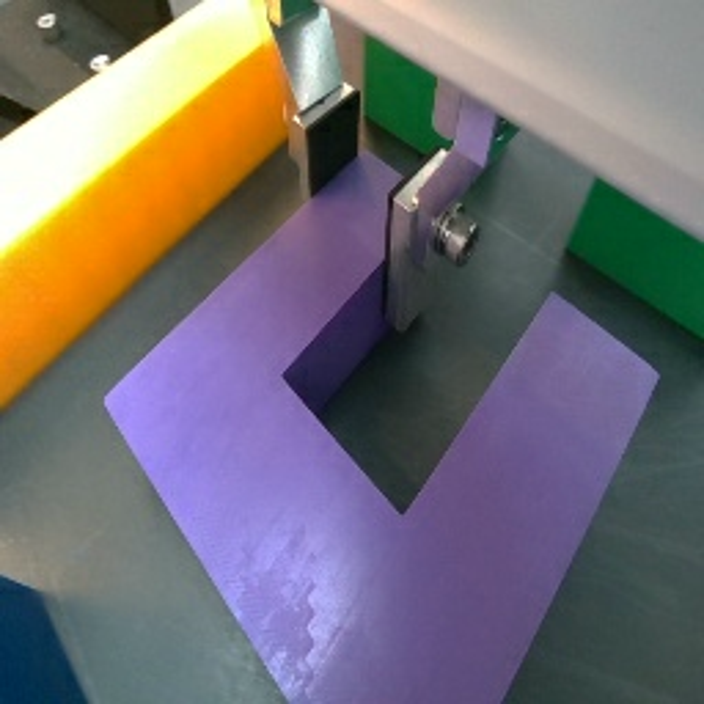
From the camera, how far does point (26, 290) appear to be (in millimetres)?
131

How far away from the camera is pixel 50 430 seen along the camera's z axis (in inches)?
5.40

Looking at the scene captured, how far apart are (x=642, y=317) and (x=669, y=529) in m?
0.057

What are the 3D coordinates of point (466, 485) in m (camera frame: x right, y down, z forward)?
(0.030, 0.025, 0.105)

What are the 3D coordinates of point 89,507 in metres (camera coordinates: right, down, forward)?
(-0.076, 0.035, 0.126)

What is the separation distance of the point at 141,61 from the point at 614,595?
0.658ft

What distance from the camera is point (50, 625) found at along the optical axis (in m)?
0.112

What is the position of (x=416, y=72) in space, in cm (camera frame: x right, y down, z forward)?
(2.9, -8.3, 17.0)

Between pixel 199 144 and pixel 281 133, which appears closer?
pixel 199 144

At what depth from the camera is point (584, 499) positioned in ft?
0.336

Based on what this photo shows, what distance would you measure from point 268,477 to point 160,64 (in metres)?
0.124

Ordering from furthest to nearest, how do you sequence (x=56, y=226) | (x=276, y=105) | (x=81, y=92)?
(x=276, y=105), (x=81, y=92), (x=56, y=226)

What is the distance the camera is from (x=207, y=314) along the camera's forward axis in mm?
130

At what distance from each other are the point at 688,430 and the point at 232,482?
0.449 ft

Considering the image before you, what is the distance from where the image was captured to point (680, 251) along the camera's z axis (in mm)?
136

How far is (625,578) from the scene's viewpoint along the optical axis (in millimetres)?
114

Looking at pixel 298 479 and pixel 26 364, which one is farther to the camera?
pixel 26 364

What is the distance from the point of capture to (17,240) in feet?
0.406

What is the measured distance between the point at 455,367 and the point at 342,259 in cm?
4.6

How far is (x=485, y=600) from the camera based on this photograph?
93mm

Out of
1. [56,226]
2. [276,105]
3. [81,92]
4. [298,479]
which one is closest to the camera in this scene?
[298,479]

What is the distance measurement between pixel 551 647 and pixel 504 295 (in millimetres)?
86

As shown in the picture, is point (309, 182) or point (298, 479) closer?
point (298, 479)
